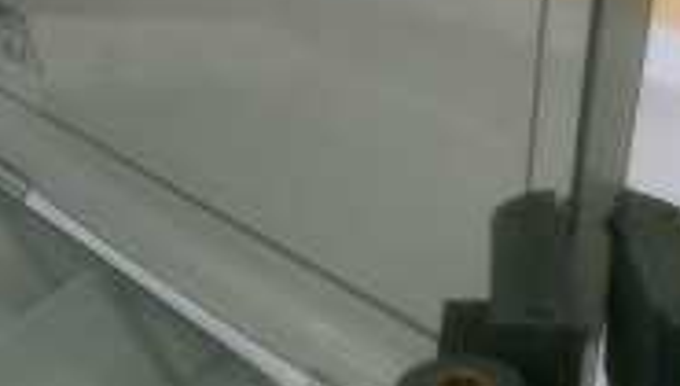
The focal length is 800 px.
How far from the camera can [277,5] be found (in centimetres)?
11.7

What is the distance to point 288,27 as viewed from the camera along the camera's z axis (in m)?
0.117

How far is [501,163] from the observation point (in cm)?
9.2

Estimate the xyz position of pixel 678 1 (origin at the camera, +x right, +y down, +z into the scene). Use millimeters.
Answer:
(141, -81, 316)

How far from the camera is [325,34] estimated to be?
4.31 inches

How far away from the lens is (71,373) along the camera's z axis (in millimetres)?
175

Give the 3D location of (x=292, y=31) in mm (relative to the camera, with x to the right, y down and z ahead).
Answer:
(-6, -23, 116)

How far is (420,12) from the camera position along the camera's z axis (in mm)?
95

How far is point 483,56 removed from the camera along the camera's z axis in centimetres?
9.1

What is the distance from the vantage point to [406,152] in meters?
0.103

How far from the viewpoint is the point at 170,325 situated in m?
0.171

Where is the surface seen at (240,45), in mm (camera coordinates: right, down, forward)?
(-14, -23, 130)
